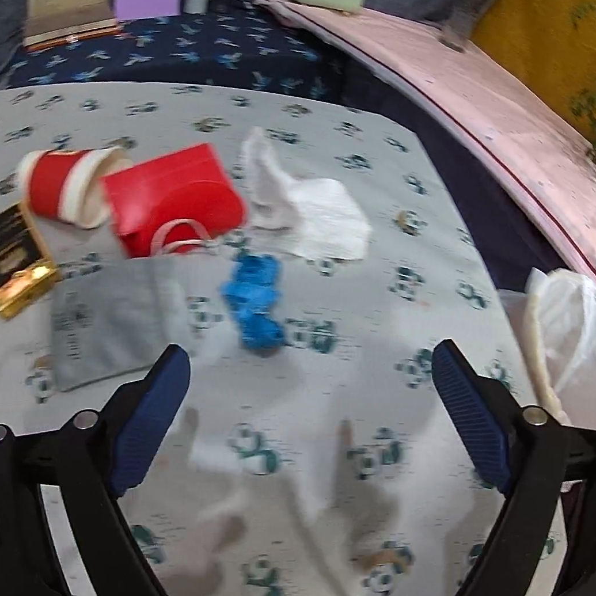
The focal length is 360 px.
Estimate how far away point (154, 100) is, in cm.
36.7
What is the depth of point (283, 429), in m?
0.18
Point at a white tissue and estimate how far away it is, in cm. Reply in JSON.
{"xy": [313, 208], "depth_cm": 28.2}
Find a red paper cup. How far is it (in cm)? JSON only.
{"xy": [68, 185], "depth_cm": 20.7}
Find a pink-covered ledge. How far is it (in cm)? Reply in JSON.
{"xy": [538, 121], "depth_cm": 65.7}
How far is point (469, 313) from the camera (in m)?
0.27
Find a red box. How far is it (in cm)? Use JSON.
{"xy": [175, 205], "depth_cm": 22.6}
